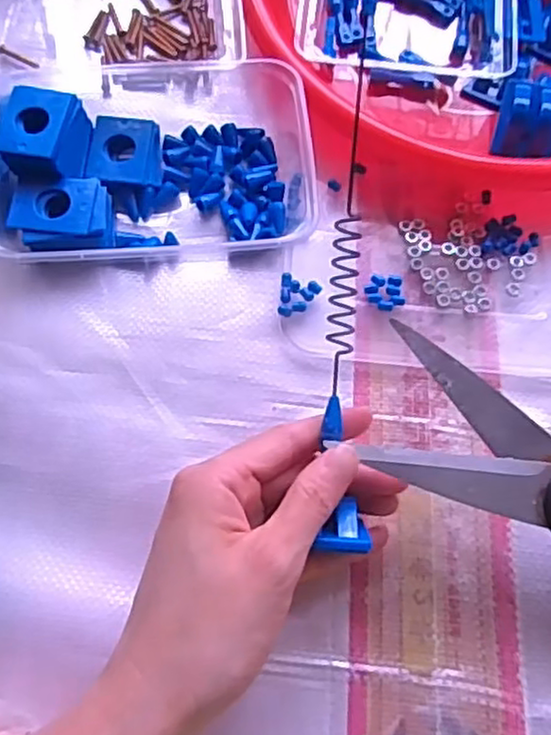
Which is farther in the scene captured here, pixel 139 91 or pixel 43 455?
pixel 139 91

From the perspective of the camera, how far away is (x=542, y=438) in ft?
0.986

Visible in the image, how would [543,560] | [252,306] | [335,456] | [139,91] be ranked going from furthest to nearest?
[139,91] > [252,306] > [543,560] > [335,456]

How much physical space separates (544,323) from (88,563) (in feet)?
0.839

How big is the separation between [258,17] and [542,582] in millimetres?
329

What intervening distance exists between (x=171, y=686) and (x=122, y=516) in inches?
3.90

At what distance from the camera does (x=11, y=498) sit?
12.65 inches

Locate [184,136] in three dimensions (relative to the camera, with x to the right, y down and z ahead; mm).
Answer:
(-52, -132, 386)

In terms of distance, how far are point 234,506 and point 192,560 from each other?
0.093ft

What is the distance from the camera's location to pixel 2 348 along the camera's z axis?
0.342m

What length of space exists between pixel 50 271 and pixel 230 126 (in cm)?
13.0

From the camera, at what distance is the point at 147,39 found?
1.360ft

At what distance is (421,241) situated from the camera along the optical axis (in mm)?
370

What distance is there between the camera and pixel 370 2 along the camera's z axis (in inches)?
16.52

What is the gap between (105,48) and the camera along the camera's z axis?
411 millimetres

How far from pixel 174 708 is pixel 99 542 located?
0.323ft

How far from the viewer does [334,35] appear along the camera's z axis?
0.412 metres

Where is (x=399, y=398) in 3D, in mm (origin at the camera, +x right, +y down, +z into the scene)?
(61, 15, 346)

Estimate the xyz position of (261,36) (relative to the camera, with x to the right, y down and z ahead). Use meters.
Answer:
(-0.008, -0.188, 0.382)

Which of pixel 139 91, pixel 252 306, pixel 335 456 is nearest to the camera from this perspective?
pixel 335 456

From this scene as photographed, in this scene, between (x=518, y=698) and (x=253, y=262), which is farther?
(x=253, y=262)

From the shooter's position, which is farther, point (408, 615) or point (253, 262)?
point (253, 262)

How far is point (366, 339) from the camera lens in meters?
0.356
